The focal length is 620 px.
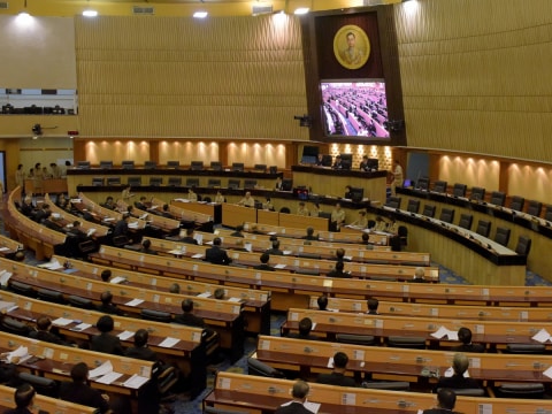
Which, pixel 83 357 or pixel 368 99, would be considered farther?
pixel 368 99

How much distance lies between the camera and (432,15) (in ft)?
64.7

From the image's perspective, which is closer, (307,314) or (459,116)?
(307,314)

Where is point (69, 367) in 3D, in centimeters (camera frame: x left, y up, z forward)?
(237, -184, 713)

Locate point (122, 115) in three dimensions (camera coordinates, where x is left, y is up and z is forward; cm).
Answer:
(648, 386, 2624)

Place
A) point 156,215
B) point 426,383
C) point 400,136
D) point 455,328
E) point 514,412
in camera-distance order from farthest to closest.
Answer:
point 400,136 > point 156,215 > point 455,328 > point 426,383 > point 514,412

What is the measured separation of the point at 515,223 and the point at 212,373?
29.7 feet

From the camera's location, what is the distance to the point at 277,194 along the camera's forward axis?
67.6 feet

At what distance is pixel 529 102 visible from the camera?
54.8 feet

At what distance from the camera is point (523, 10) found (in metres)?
16.4

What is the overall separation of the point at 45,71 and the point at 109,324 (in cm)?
2046

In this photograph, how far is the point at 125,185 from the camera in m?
23.5

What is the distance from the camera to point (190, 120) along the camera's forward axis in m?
26.2

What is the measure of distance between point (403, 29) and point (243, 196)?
7.82 meters

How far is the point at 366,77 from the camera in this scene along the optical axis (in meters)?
22.2

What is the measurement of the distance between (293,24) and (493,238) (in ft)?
41.2

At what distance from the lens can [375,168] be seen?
2093cm

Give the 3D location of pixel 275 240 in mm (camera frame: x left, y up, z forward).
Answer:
(13, -731, 13454)

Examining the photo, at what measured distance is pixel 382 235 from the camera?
15.6 m

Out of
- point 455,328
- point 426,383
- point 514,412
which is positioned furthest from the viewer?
point 455,328

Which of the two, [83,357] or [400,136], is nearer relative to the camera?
[83,357]

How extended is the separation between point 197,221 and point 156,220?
120 cm

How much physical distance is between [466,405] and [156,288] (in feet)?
19.9
